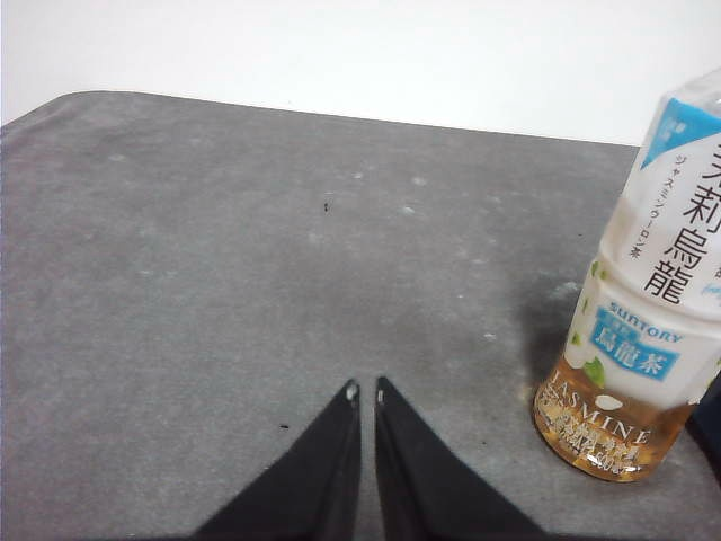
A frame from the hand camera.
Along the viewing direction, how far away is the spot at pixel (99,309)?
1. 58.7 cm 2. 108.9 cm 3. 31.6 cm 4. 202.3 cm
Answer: 3
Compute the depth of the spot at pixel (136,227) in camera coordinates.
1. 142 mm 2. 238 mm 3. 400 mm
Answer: 3
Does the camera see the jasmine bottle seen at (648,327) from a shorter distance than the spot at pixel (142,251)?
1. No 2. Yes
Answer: 2
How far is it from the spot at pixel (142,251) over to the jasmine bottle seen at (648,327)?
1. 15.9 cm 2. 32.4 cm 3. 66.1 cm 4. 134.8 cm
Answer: 2
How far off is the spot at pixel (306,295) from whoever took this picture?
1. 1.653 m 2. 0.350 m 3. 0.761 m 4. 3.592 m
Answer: 2
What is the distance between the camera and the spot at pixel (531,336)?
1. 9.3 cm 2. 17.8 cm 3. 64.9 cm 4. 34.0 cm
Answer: 4
